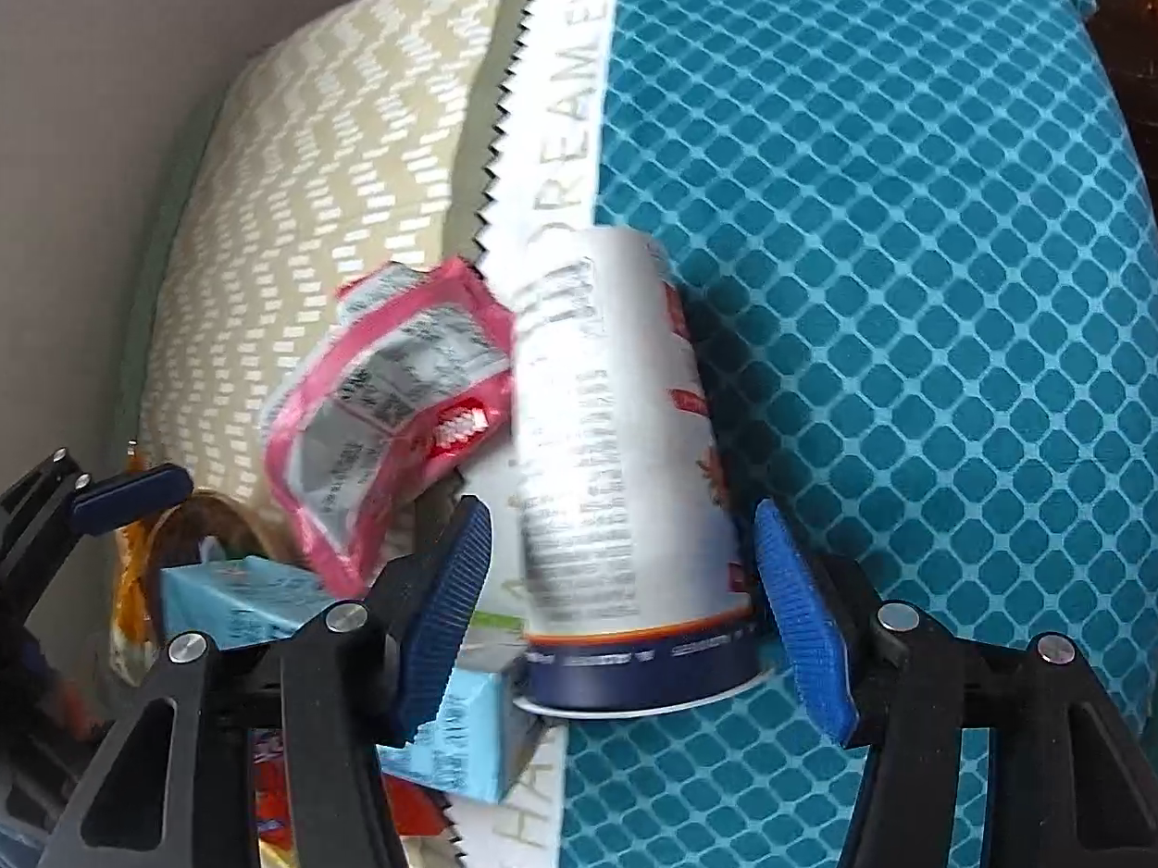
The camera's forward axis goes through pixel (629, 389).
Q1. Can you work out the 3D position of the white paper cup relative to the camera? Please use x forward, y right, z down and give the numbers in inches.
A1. (4.4, 0.0, 0.8)

